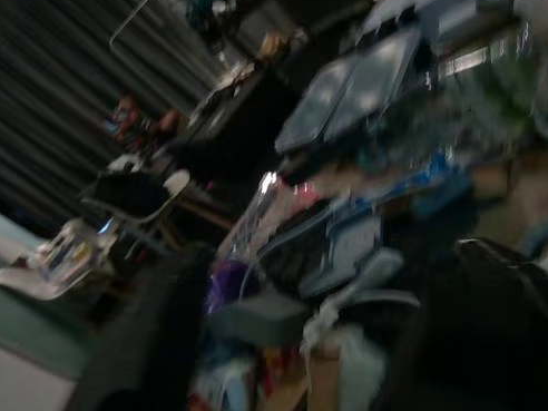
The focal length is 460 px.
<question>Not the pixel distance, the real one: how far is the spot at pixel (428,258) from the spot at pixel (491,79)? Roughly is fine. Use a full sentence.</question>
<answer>The distance from the spot at pixel (428,258) to the spot at pixel (491,79) is 14 cm.</answer>
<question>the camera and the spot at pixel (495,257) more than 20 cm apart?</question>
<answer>no</answer>
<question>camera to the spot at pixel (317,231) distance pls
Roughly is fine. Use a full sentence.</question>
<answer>The spot at pixel (317,231) has a depth from the camera of 40 cm.</answer>
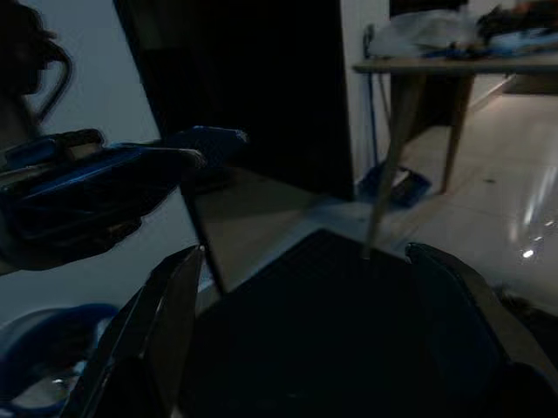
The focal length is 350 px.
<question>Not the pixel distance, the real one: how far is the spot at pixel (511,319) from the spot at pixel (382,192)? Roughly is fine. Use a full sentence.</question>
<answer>The distance from the spot at pixel (511,319) to the spot at pixel (382,192) is 117 cm.</answer>
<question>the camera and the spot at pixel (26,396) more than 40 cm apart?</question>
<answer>yes</answer>
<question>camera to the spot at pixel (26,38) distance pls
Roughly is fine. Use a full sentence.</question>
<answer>The spot at pixel (26,38) has a depth from the camera of 19 cm.</answer>
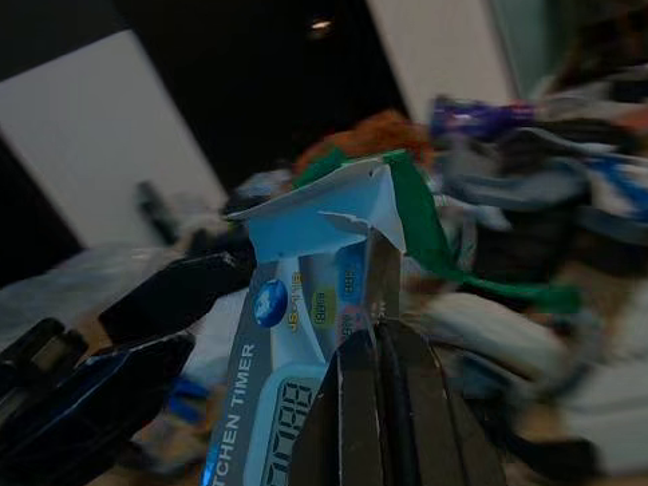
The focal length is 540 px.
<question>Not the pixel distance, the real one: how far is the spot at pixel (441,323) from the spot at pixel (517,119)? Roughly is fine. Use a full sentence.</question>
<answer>The distance from the spot at pixel (441,323) to the spot at pixel (517,119) is 26 cm.</answer>
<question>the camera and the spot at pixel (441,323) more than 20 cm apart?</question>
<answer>yes</answer>
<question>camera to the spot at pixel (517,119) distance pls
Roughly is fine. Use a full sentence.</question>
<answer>The spot at pixel (517,119) has a depth from the camera of 50 cm.</answer>
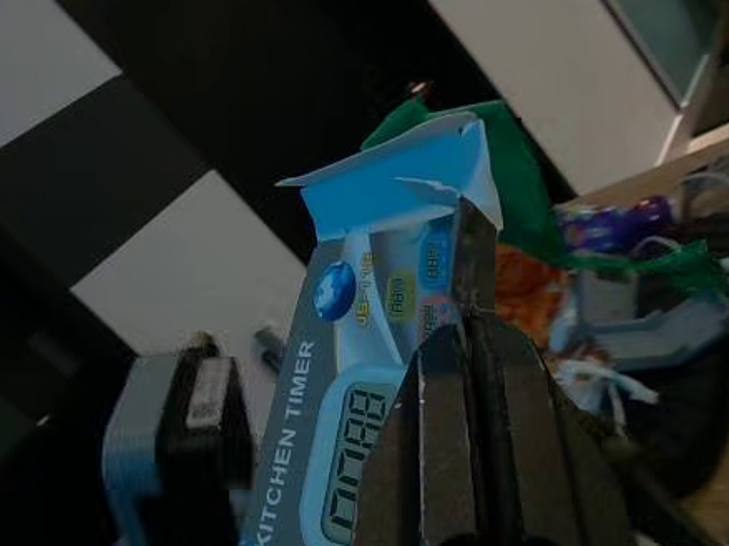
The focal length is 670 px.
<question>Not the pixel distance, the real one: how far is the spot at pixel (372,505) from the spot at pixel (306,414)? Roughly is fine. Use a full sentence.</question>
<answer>The distance from the spot at pixel (372,505) to the spot at pixel (306,414) is 6 cm.</answer>
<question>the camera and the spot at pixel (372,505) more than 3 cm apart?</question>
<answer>yes</answer>
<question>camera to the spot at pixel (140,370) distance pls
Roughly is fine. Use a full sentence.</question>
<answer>The spot at pixel (140,370) has a depth from the camera of 18 cm.</answer>
